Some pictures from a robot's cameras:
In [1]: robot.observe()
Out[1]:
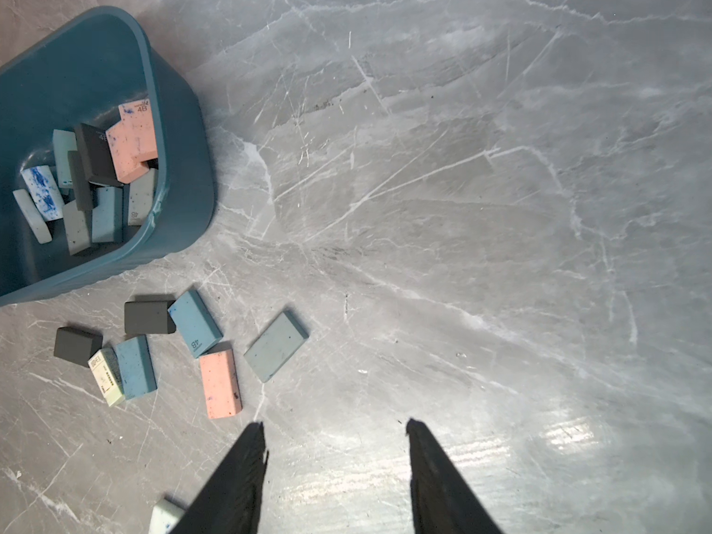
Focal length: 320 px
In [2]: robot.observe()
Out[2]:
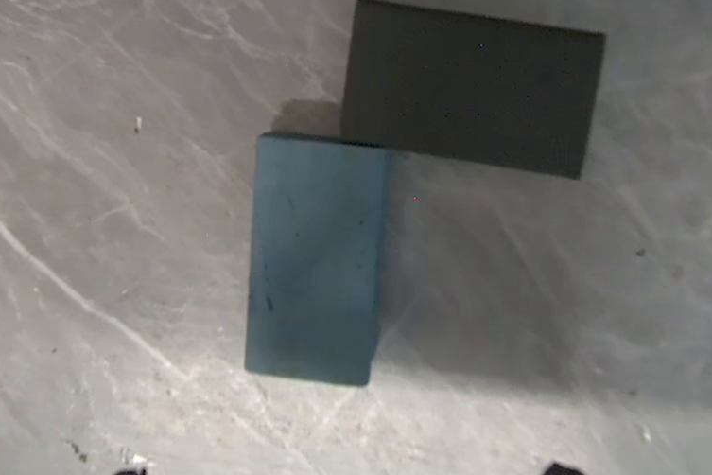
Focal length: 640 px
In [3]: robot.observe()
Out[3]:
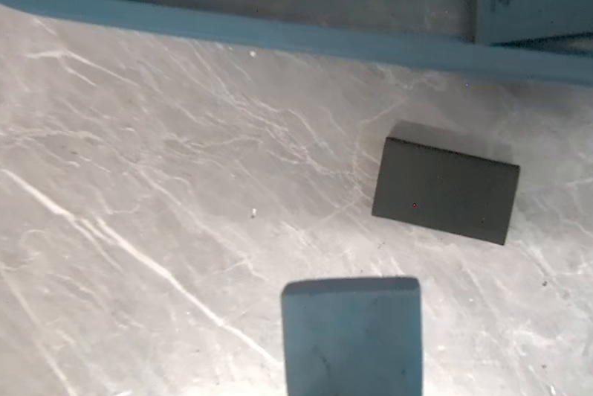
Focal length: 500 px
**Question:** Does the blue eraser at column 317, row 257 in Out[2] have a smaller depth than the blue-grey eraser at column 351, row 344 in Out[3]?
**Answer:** No

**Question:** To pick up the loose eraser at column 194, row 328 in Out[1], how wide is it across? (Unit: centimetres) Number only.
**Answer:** 2.9

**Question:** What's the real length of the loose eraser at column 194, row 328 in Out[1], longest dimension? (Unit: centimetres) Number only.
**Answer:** 4.6

